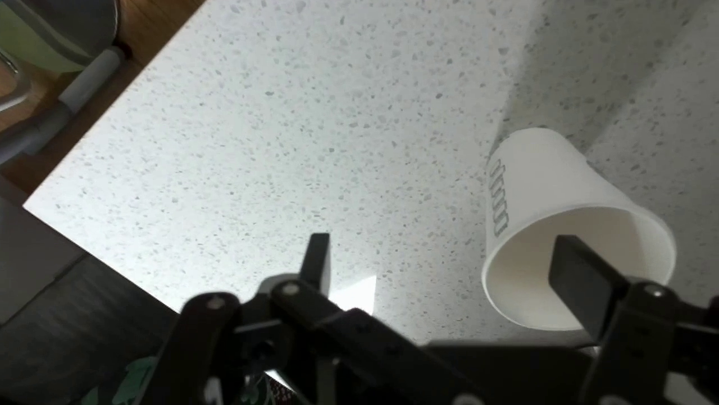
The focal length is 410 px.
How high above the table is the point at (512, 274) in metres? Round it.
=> 0.08
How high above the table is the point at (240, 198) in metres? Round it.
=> 0.00
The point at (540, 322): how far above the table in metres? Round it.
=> 0.09
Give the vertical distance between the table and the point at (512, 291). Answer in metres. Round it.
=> 0.09
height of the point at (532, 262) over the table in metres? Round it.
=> 0.07
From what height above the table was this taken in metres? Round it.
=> 0.23
